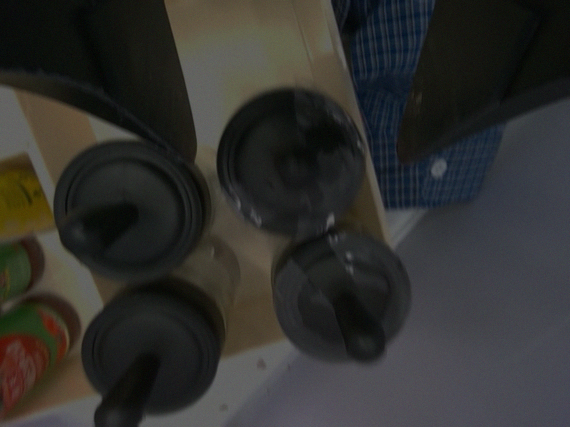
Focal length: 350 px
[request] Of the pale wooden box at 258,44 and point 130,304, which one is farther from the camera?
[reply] Probably the pale wooden box at 258,44.
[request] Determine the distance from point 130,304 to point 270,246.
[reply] Straight line: 12.6 cm.
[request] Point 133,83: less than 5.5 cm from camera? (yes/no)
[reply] No.
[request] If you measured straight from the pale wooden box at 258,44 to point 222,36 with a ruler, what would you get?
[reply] Close to 2.5 cm.
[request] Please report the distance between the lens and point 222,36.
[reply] About 23.4 cm from the camera.
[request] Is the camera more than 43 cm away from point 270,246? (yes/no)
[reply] No.
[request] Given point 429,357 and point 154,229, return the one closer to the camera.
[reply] Point 154,229 is nearer the lens.
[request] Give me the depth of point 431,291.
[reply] Its depth is about 22.1 cm.
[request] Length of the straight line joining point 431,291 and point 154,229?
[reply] It comes to 17.4 cm.
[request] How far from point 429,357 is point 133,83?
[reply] Somewhere around 19.3 cm.
